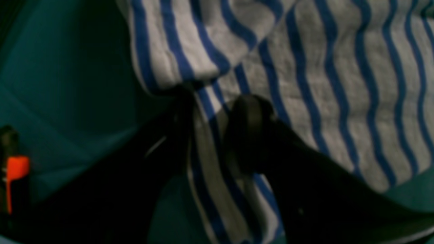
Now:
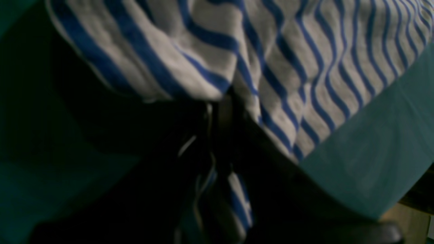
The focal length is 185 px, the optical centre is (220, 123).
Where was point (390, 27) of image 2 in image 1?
out of view
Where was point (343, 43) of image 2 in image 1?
out of view
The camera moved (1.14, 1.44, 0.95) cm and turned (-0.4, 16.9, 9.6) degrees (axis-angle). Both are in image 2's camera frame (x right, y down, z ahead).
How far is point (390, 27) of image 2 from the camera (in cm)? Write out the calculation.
Same point in image 1: out of view, so can't triangulate
Depth ≈ 14.9 cm
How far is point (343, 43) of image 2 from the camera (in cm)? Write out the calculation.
Same point in image 1: out of view, so can't triangulate
Depth ≈ 13.7 cm
